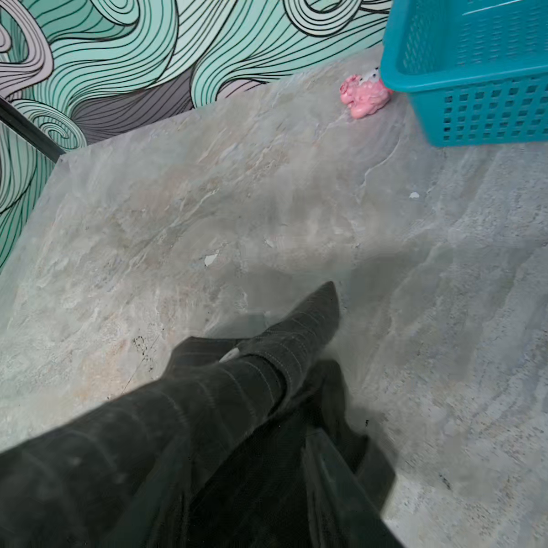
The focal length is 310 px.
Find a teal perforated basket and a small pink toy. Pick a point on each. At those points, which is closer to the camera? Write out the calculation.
Teal perforated basket: pixel (531, 99), depth ≈ 24.1 cm
Small pink toy: pixel (364, 97), depth ≈ 36.1 cm
Comparison: 24.1 < 36.1
Closer: teal perforated basket
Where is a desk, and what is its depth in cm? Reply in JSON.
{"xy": [269, 213], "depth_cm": 39.4}
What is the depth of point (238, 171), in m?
0.457
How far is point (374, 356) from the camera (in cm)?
27.2
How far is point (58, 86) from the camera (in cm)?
64.9
